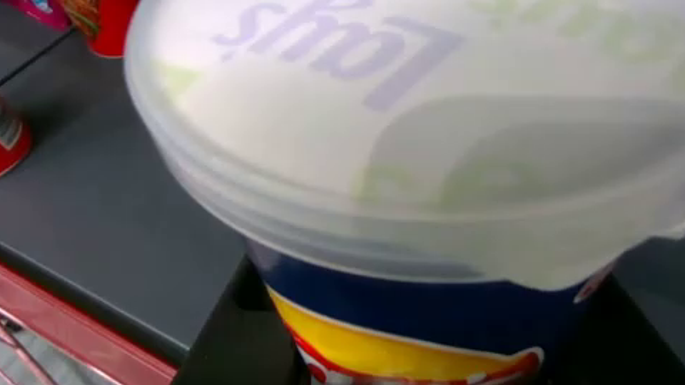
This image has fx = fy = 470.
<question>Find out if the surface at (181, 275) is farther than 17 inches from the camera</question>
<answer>No</answer>
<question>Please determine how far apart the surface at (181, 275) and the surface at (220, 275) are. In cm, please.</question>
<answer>2.1 centimetres</answer>
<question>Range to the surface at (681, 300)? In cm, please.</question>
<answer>23.4 centimetres</answer>
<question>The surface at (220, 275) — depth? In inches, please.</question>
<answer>10.3 inches</answer>
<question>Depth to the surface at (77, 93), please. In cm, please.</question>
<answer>35.7 centimetres</answer>
